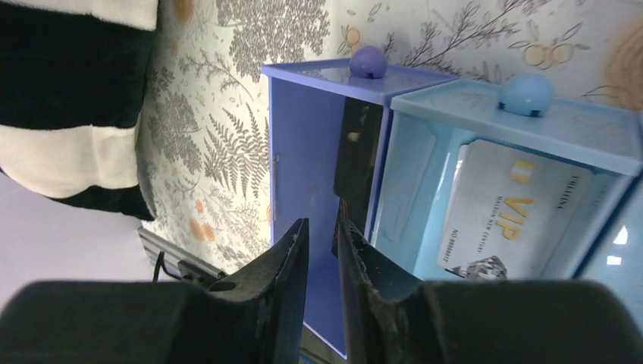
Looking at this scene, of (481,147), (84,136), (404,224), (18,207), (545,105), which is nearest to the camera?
(545,105)

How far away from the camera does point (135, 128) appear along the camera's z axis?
0.39m

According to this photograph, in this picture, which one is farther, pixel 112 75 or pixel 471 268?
pixel 112 75

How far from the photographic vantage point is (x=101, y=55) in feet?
0.94

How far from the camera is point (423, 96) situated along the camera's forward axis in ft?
0.42

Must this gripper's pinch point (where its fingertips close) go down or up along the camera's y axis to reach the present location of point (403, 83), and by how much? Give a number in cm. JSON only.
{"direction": "up", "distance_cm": 6.6}

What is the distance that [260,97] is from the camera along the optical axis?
0.29m

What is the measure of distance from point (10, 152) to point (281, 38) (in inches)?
13.19

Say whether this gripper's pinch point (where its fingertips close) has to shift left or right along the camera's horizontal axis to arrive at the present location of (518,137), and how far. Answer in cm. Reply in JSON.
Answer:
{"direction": "right", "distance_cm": 5.9}

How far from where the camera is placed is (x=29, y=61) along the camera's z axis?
0.27 meters

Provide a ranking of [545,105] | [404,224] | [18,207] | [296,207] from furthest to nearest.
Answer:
1. [18,207]
2. [296,207]
3. [404,224]
4. [545,105]

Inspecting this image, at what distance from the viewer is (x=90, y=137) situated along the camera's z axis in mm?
371

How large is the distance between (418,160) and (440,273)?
91 millimetres

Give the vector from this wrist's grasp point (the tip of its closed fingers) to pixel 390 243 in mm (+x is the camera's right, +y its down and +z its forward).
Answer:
(39, 14, 39)

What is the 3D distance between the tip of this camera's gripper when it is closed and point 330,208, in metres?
0.10

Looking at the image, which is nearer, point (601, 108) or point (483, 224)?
point (601, 108)

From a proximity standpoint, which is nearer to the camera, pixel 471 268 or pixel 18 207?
pixel 471 268

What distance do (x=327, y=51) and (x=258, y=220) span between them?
20.4cm

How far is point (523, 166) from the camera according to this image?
0.537ft

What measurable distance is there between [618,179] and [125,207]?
0.60 metres

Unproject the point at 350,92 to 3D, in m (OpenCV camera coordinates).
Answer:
(0.010, -0.038, 0.133)

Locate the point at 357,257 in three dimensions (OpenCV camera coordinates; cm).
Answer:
(1.0, 2.1, 9.6)

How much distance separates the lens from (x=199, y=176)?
42.5cm

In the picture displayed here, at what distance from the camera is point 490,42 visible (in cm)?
16.2

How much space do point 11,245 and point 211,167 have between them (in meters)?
0.44

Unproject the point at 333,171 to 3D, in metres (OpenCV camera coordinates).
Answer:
(0.006, -0.010, 0.235)

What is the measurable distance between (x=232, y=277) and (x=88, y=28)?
0.950ft
